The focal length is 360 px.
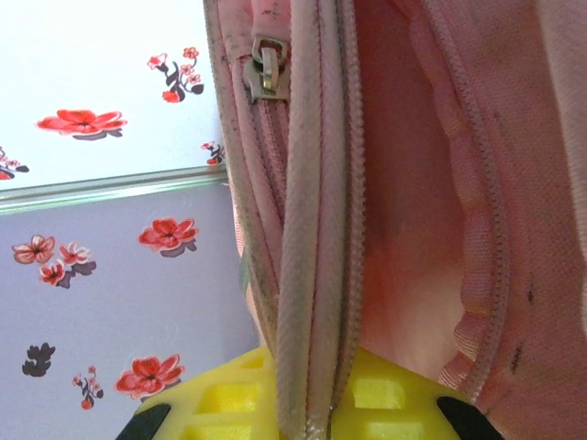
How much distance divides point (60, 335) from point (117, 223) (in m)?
0.23

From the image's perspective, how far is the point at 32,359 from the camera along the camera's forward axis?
2.017 feet

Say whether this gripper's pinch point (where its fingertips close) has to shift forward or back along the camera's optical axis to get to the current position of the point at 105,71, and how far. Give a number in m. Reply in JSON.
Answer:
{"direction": "forward", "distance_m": 0.366}

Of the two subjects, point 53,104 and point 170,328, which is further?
point 170,328

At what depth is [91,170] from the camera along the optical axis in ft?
2.21

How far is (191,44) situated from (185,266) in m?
0.44

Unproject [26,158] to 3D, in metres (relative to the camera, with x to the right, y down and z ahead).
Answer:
(-0.447, -0.104, 0.585)

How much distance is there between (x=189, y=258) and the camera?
0.74 m

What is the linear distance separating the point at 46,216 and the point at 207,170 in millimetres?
326

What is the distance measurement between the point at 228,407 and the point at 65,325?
0.72 meters

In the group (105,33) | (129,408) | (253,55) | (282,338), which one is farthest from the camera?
(129,408)

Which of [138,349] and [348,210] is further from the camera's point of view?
[138,349]

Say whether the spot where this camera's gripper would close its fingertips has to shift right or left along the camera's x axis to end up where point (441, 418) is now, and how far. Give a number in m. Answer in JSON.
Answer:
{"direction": "right", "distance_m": 0.022}

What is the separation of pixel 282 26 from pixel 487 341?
0.329 ft

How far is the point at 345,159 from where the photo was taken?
0.07m

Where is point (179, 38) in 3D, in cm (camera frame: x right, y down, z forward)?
(-14.4, -22.5, 43.6)

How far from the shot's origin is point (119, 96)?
0.51m

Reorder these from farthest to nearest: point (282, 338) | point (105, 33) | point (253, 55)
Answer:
1. point (105, 33)
2. point (253, 55)
3. point (282, 338)

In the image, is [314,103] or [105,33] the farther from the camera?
[105,33]

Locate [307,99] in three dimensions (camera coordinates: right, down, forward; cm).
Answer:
(0.2, -2.3, 6.7)

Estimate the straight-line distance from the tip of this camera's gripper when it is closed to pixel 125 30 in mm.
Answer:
452

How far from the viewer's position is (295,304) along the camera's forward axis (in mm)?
63

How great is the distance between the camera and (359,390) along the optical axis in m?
0.07

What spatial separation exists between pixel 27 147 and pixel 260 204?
0.65 m

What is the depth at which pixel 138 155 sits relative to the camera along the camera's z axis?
669 mm

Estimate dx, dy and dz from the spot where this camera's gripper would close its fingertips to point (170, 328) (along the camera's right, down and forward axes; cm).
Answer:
(-24.7, 17.4, 59.9)

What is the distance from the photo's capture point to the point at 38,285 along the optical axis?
0.65m
